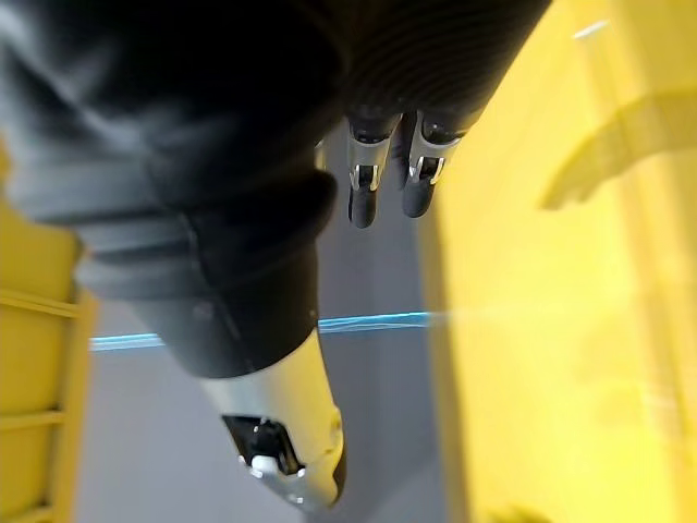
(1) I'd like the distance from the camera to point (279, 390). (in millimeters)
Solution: 82 mm
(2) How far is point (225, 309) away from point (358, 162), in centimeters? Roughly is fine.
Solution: 11 cm
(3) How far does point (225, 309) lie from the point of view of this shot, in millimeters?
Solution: 64 mm
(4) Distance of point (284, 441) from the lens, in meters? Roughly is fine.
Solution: 0.09 m
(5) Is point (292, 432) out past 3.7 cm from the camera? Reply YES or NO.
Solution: YES
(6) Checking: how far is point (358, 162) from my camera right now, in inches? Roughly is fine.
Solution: 6 in
